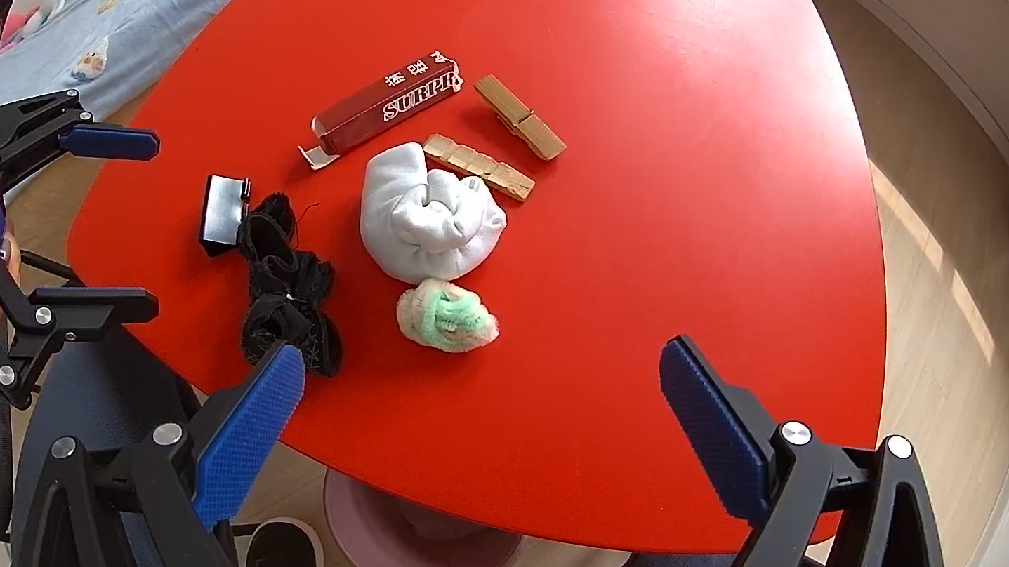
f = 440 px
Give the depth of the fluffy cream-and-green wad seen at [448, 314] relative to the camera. Its depth is about 15.3 cm.
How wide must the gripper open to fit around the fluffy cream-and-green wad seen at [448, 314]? I'd say 2.5 cm.
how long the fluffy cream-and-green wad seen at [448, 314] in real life Approximately 3.9 cm.
